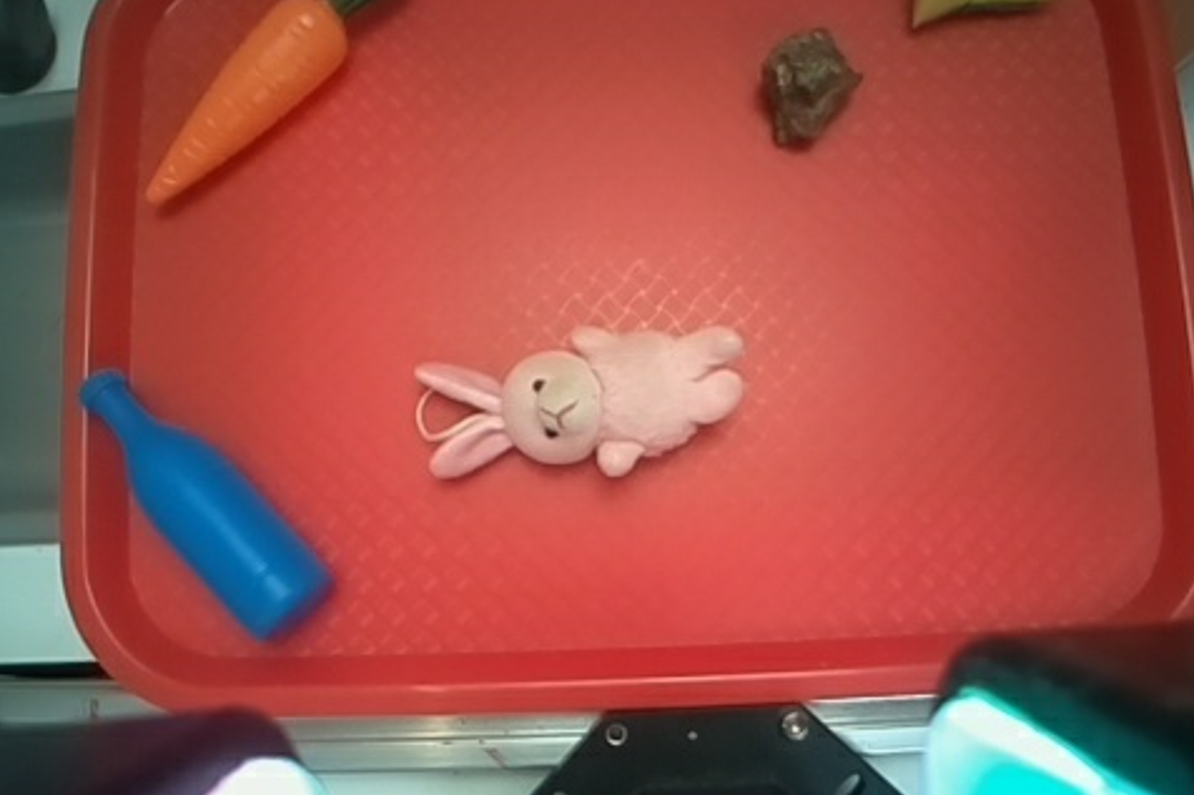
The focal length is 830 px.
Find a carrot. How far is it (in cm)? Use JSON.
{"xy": [264, 66], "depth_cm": 29.1}
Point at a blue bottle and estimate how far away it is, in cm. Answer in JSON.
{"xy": [204, 512], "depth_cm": 27.0}
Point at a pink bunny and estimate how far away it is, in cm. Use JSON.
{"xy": [583, 405], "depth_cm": 27.2}
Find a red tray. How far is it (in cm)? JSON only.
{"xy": [979, 357], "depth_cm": 30.7}
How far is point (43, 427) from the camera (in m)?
0.296
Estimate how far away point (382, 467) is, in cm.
29.7
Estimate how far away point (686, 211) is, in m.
0.309
